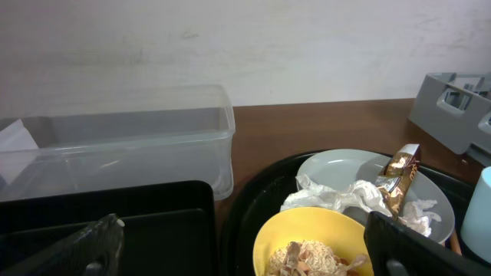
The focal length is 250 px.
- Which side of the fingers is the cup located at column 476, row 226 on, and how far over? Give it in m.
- About 0.239 metres to the right, I think.
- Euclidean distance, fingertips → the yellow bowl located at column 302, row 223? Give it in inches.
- 7.1 inches away.
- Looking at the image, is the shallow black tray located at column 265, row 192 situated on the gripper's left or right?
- Right for the shallow black tray located at column 265, row 192.
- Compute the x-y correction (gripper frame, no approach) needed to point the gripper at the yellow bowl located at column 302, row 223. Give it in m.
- Go 0.059 metres to the right and 0.120 metres down.
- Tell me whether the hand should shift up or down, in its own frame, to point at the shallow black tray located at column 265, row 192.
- The gripper should go down.
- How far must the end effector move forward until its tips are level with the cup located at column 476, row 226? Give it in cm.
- That'd be 11.9 centimetres.
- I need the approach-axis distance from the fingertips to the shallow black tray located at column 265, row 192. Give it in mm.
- 212 millimetres ahead.
